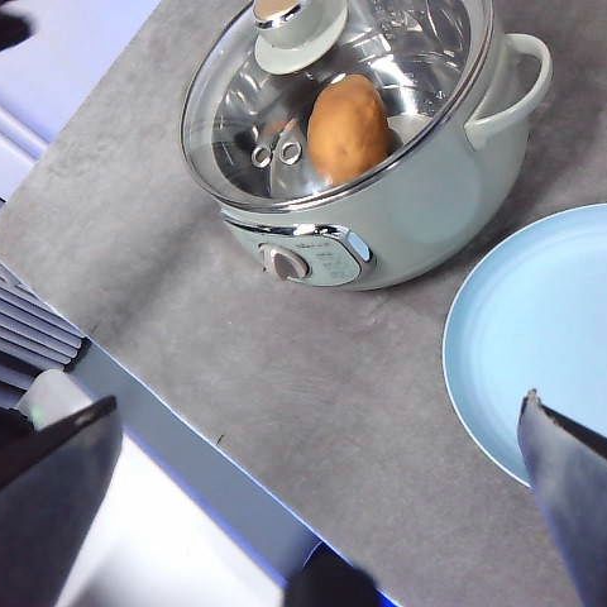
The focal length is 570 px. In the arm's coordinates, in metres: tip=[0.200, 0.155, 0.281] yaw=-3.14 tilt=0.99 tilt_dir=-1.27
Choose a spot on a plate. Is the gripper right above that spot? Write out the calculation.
Plate: pixel (603, 329)
Spot straight below the gripper: (499, 564)
Offset right in the image ≈ 0.089 m
Offset up in the image ≈ 0.136 m
Image right, in the arm's axes = (cos(yaw), sin(yaw)) = (cos(-3.14), sin(-3.14)) = (-1.000, -0.002)
Image up, in the arm's axes = (-sin(yaw), cos(yaw)) = (0.002, -1.000)
Move = offset right · image right + offset up · image up = 0.089 · (-1.000, -0.002) + 0.136 · (0.002, -1.000) = (-0.089, -0.136) m
Target = tip + move = (0.200, 0.155) + (-0.089, -0.136) = (0.111, 0.019) m
Distance to move = √((-0.089)² + (-0.136)²) = 0.163 m
Lined up (within 0.02 m)? 0.163 ≥ 0.02, so no
